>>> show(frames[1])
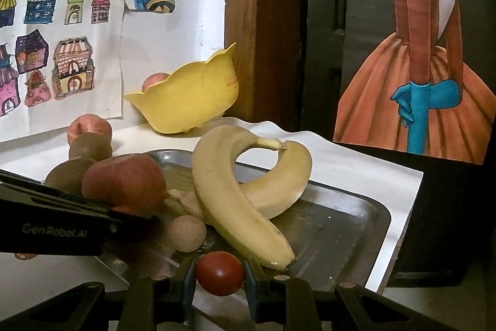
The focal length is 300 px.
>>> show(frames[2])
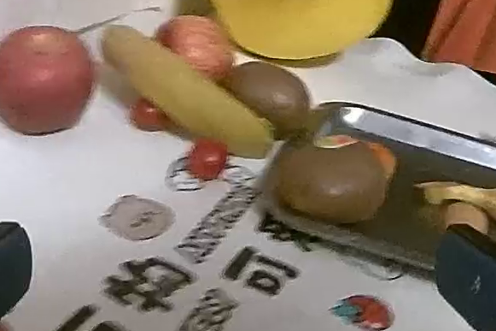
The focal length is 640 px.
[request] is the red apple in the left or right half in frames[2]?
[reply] left
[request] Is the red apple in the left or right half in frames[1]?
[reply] left
